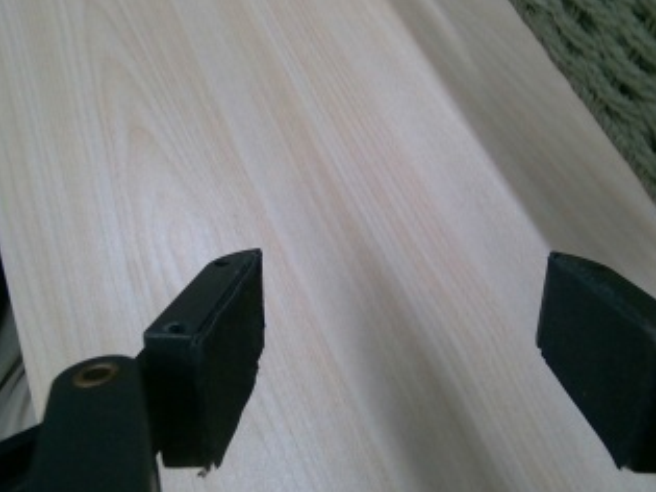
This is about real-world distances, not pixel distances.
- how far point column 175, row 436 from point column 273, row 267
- Approx. 10.1 cm
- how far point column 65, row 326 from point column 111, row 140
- Approx. 8.0 cm
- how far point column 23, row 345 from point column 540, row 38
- Approx. 23.5 cm
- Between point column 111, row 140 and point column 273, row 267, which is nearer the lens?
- Point column 273, row 267
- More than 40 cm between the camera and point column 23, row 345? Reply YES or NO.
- NO
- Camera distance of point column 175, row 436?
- Approx. 7.2 cm
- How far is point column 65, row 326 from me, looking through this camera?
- Approx. 18.0 cm
